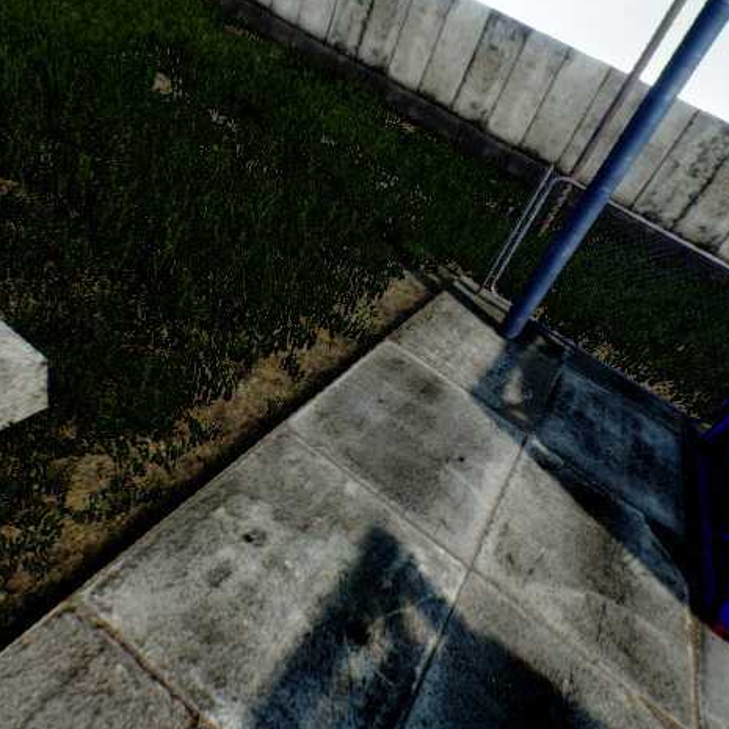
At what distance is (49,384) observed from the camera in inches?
162

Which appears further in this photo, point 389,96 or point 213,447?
point 389,96

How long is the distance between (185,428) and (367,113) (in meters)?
12.1

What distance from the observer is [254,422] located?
471cm

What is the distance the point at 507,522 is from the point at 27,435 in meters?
3.87

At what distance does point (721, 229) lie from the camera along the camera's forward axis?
12.4m

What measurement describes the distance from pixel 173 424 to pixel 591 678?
379cm

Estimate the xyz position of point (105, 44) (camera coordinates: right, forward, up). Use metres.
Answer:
(-5.35, 10.23, 6.69)

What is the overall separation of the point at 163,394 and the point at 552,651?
363cm

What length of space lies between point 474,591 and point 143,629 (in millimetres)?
2301

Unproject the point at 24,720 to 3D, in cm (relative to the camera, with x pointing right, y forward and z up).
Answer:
(-163, 272, -169)

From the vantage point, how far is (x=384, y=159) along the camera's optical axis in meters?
10.7

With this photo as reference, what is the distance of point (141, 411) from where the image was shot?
4128 millimetres

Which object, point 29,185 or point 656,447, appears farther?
point 656,447

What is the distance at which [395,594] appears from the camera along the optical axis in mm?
3786

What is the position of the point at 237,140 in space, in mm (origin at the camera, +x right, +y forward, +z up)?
(-2204, 8629, 3969)

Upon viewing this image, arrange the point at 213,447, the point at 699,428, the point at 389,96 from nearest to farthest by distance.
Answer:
the point at 213,447, the point at 699,428, the point at 389,96

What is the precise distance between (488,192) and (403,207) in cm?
399

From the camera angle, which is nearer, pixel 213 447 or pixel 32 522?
pixel 32 522

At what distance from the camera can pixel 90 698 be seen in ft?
9.37

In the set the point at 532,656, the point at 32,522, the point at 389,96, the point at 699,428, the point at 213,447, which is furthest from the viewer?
the point at 389,96

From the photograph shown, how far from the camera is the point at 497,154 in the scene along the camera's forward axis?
1445cm

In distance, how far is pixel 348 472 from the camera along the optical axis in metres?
4.43
